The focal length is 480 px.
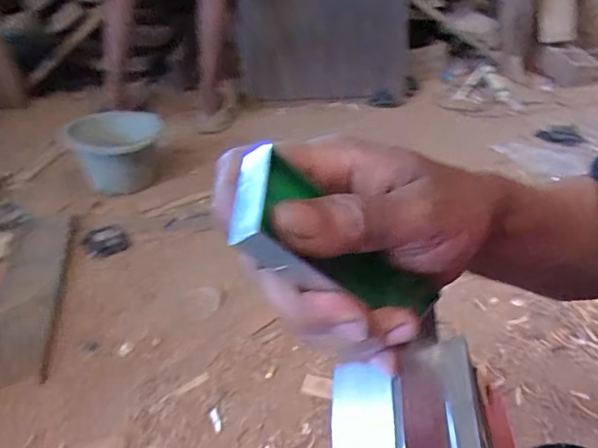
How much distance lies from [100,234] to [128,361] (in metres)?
0.459

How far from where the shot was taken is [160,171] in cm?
161.7

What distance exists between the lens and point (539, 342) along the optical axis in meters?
0.850

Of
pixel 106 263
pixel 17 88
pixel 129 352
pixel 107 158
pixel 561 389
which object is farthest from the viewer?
pixel 17 88

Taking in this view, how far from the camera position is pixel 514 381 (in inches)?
31.39

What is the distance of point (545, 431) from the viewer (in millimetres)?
716

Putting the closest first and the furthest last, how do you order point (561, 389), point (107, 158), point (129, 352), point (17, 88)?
point (561, 389) < point (129, 352) < point (107, 158) < point (17, 88)

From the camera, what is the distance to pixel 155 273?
1.109 metres

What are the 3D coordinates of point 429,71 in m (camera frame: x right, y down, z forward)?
(0.608, -0.710, 2.207)

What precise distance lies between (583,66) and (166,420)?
8.666 feet

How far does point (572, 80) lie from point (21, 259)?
2530mm

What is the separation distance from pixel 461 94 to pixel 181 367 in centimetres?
179.1

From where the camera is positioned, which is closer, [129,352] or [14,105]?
[129,352]

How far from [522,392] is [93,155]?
1297 mm

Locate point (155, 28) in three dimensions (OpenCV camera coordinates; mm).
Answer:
(-540, -741, 1878)

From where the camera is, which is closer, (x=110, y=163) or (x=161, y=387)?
(x=161, y=387)

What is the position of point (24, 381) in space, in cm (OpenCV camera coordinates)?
(-46.5, 26.9, 86.4)

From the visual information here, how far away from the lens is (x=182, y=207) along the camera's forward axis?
1.337 metres

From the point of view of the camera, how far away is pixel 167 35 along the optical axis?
1.871 metres

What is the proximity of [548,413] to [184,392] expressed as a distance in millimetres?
598

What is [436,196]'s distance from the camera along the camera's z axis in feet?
0.602

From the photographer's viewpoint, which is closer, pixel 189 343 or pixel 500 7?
pixel 189 343

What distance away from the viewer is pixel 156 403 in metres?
0.811
